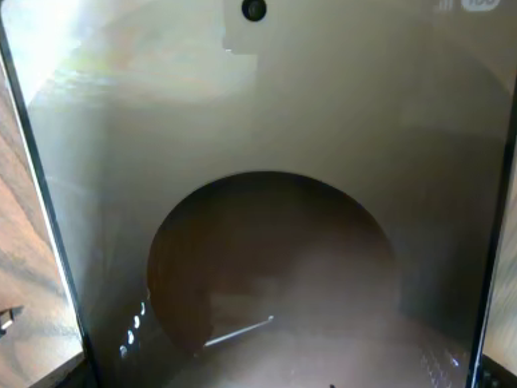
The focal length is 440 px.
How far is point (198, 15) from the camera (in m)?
0.06
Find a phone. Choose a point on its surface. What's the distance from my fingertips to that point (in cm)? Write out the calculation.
Where the fingertips would meet: at (288, 379), depth ≈ 9.5 cm
Phone: at (270, 123), depth ≈ 6.8 cm
Forward = object depth - fingertip depth = 6.8 - 9.5 = -2.7 cm
Right of the fingertips ≈ -0.3 cm
Down from the fingertips ≈ -5.0 cm
Straight-line distance = √(forward² + right² + down²) = √((-2.7)² + (-0.3)² + (-5.0)²) = 5.7 cm
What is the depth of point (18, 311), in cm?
21.5
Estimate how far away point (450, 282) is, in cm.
7.7
